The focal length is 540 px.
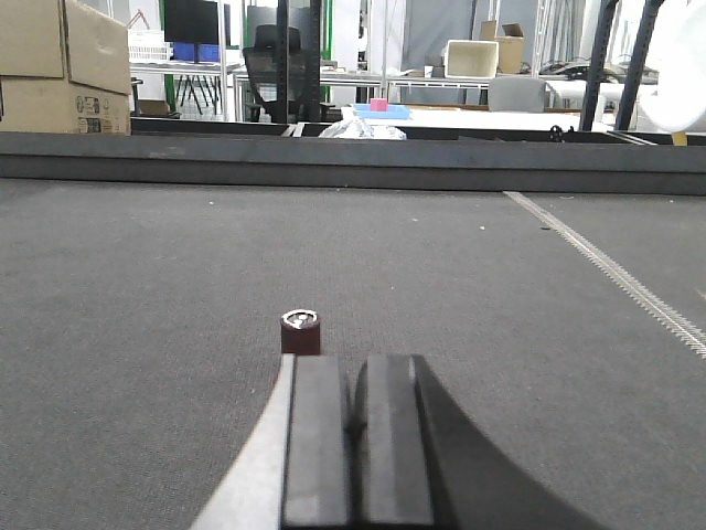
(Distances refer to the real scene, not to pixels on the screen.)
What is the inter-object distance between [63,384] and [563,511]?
0.380 m

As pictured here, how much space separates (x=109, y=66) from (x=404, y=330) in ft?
2.671

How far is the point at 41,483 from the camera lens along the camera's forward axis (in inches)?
11.45

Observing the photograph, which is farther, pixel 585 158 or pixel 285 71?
pixel 285 71

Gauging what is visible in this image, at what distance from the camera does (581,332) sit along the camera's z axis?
1.556 ft

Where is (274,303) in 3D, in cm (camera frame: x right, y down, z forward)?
(-7.2, 5.2, 50.2)

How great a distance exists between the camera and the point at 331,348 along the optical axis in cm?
43.0

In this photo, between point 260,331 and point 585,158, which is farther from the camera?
point 585,158

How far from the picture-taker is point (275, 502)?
2.99 inches

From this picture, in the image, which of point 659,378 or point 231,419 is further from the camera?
point 659,378

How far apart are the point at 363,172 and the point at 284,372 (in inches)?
31.81

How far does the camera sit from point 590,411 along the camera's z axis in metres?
0.372

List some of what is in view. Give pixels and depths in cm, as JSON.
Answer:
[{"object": "cylindrical capacitor", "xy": [299, 330], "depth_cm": 39.3}]

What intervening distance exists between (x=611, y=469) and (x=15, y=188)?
87.7 centimetres

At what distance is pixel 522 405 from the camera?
1.227 feet

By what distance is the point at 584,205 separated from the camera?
2.784 ft

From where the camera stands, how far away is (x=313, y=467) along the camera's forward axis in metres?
0.082

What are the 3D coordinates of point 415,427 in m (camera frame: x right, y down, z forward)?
(0.010, 0.030, 0.091)
